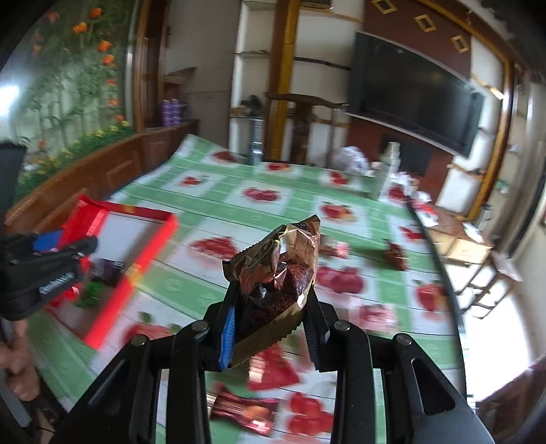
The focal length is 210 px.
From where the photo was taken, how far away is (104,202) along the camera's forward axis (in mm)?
361

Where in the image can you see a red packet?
(246, 413)

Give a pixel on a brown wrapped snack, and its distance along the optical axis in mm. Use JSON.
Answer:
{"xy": [396, 256], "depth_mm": 319}

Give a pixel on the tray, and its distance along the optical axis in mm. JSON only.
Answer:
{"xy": [147, 253], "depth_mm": 269}

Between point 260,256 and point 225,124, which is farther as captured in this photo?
point 225,124

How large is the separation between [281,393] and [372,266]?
25.2 cm

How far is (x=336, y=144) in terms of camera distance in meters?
1.482

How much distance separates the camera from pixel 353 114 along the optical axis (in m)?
1.233

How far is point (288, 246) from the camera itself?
0.118 m

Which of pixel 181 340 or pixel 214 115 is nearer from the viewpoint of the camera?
pixel 181 340

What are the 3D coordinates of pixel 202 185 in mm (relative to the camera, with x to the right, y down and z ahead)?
(-173, -116, 508)

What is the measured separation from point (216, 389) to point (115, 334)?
5.85 inches

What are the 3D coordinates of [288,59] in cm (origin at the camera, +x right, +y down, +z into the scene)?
(13.3, -122.4, 112.7)

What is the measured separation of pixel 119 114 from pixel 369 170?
1774 millimetres

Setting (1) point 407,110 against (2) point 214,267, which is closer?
(2) point 214,267

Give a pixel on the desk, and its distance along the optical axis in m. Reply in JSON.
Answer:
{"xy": [239, 184], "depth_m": 0.529}

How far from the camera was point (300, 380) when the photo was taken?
179mm

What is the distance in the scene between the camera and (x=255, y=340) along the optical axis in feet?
0.292

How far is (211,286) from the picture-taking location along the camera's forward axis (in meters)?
0.271

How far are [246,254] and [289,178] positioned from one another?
499 millimetres

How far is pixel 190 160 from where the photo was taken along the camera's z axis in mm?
637
